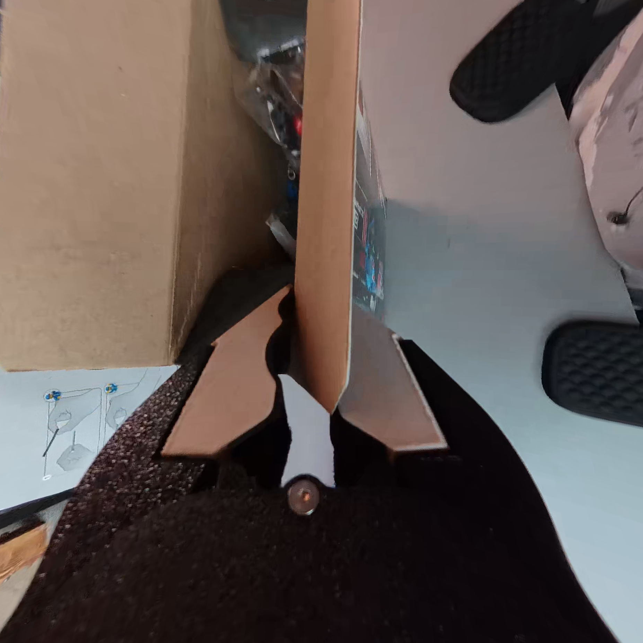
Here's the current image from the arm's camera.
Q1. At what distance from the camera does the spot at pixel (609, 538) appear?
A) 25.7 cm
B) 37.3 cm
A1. B)

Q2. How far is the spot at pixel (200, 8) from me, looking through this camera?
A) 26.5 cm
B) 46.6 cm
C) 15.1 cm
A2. C)

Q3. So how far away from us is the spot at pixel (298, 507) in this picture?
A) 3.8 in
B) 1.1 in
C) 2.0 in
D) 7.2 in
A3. C)

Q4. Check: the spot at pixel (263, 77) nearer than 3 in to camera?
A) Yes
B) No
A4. B)

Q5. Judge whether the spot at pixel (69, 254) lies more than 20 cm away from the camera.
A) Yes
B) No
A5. B)

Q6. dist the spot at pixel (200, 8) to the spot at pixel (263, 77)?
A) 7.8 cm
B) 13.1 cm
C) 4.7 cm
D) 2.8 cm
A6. C)

